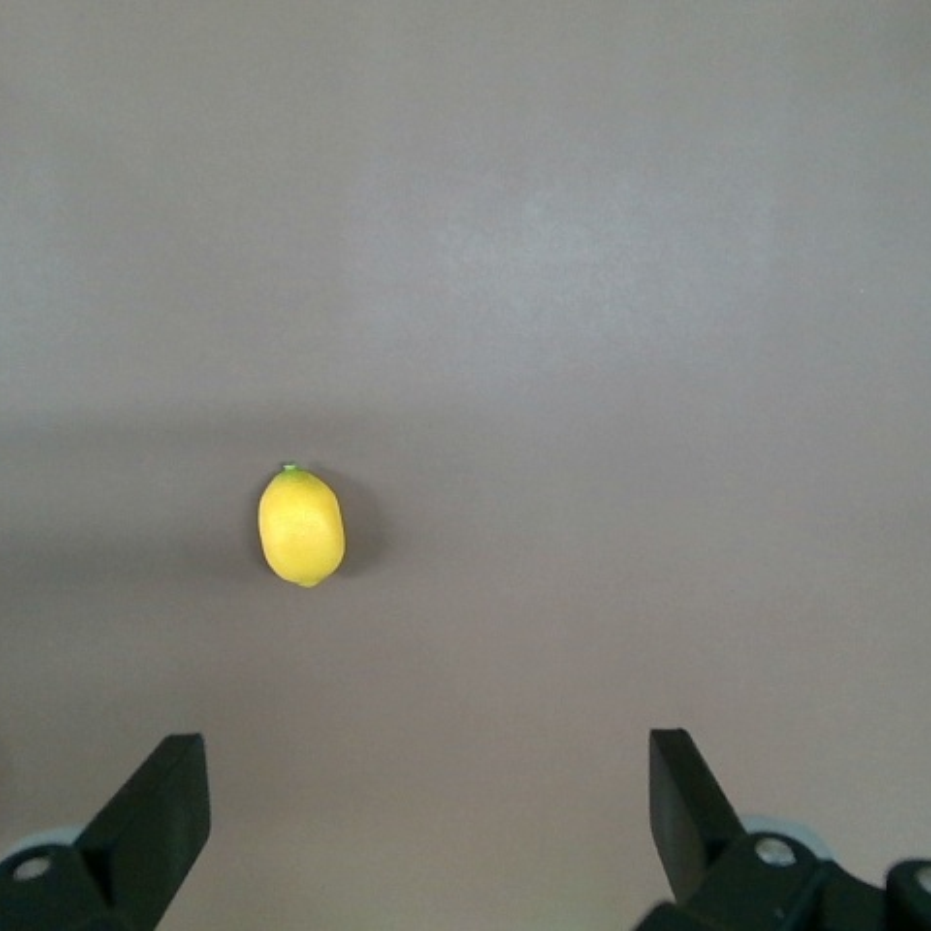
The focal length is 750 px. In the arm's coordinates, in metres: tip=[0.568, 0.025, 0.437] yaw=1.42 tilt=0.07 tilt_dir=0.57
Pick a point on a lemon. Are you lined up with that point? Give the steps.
Lemon: pixel (301, 514)
Where the gripper would land: (435, 451)
Offset right in the picture ~ -0.097 m
Offset up in the picture ~ -0.035 m
Picture right, in the arm's axes = (cos(yaw), sin(yaw)) = (cos(1.42), sin(1.42)) = (0.150, 0.989)
Picture up, in the arm's axes = (-sin(yaw), cos(yaw)) = (-0.989, 0.150)
Move = offset right * picture right + offset up * picture up = -0.097 * (0.150, 0.989) + (-0.035) * (-0.989, 0.150) = (0.020, -0.101) m
New position = tip + move = (0.568, 0.025) + (0.020, -0.101) = (0.588, -0.076) m
Distance to move = sqrt(0.020**2 + (-0.101)**2) = 0.103 m
Lined up (within 0.02 m)? 0.103 >= 0.02, so no
